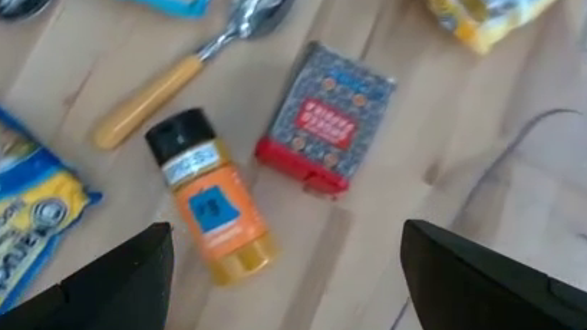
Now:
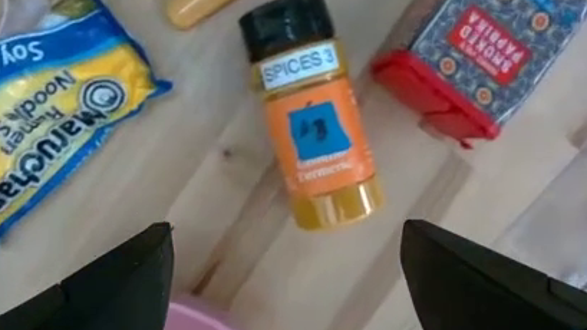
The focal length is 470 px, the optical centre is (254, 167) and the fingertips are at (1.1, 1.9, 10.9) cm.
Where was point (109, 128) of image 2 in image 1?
[59, 236]
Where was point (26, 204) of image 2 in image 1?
out of view
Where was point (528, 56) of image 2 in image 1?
[357, 125]
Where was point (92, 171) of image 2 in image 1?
[50, 273]
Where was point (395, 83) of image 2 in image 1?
[272, 163]
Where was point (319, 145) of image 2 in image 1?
[216, 218]
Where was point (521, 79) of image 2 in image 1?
[356, 142]
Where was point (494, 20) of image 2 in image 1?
[326, 105]
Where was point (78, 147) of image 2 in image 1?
[36, 254]
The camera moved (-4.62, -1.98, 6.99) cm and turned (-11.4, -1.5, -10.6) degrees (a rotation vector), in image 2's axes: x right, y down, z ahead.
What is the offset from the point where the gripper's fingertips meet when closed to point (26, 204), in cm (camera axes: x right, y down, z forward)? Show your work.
In image 1: out of view, so can't triangulate
Estimated depth ≈ 24.0 cm
Right of the camera = (x − centre x) × depth ÷ focal length = (26 − 254) × 24.0 ÷ 470 = -11.6 cm
Down from the camera = (y − centre y) × depth ÷ focal length = (204 − 167) × 24.0 ÷ 470 = 1.9 cm
From the fingertips = (right, down, depth) − fingertips = (-11.6, 1.9, 24.0) − (1.1, 1.9, 10.9) = (-12.7, 0.0, 13.1) cm
Would the fingertips close on that exact spot? no
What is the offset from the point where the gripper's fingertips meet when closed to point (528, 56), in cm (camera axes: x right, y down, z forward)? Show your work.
In image 1: (357, 125)
Lens distortion: small
Corrected for the turn = (357, 125) rotated by (11.4, 1.5, 10.6) degrees = (389, 50)
Shift in x = 389 − 528 = -139 px
Pixels from centre = 389 − 254 = 135 px
Depth = (focal length × move right − pixels from centre × move ahead) ÷ shift = (470 × (-4.62) − 135 × 6.99) ÷ (-139) = (-2171.4 − 943.65) ÷ (-139) = -3115.05 ÷ (-139) = 22.4 cm
Right of the camera ≈ 13.3 cm
Down from the camera ≈ -5.4 cm
From the fingertips = (right, down, depth) − fingertips = (13.3, -5.4, 22.4) − (1.1, 1.9, 10.9) = (12.2, -7.3, 11.5) cm
Would the fingertips close on that exact spot? no
